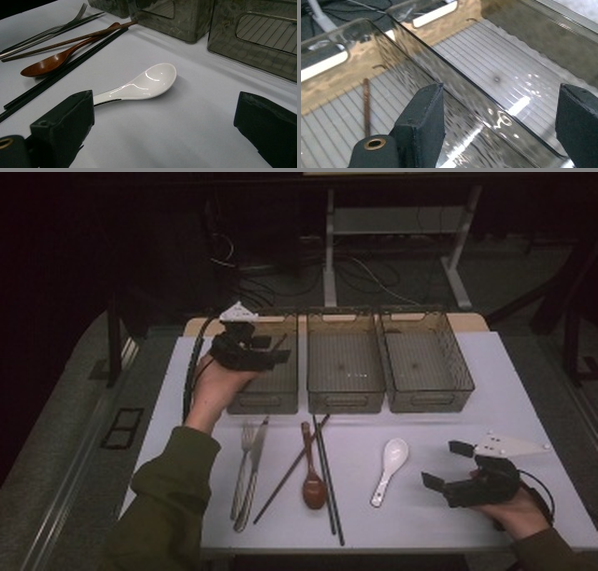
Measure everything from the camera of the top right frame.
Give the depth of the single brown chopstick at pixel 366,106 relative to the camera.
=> 29.4 cm
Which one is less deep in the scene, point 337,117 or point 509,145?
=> point 509,145
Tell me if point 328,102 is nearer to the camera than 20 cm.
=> no
